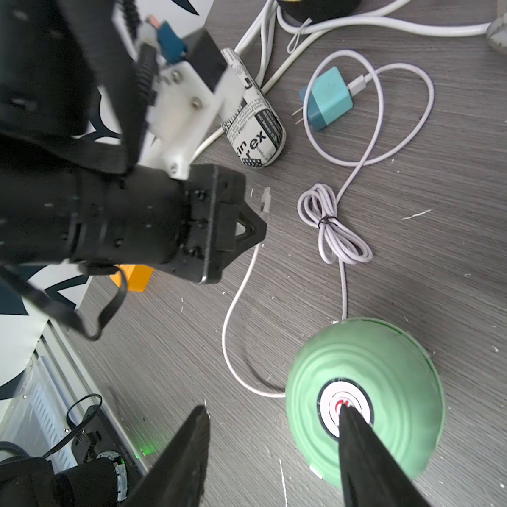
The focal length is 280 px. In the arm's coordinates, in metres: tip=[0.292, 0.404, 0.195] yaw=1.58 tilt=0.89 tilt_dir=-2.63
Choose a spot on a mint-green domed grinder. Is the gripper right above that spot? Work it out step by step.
Mint-green domed grinder: at (392, 365)
Spot straight below the gripper: (341, 394)
Gap right in the image ~ 0.025 m
Gap up in the image ~ 0.014 m
Image right, in the arm's axes = (cos(yaw), sin(yaw)) = (cos(1.58), sin(1.58)) = (-0.009, 1.000)
Image up, in the arm's axes = (-sin(yaw), cos(yaw)) = (-1.000, -0.009)
Move = gap right * image right + gap up * image up = 0.025 * (-0.009, 1.000) + 0.014 * (-1.000, -0.009) = (-0.014, 0.025) m
New position = tip + move = (0.292, 0.404) + (-0.014, 0.025) = (0.278, 0.429) m
Distance to move = sqrt((-0.014)**2 + 0.025**2) = 0.029 m
Lined up (within 0.02 m)? 0.029 >= 0.02, so no
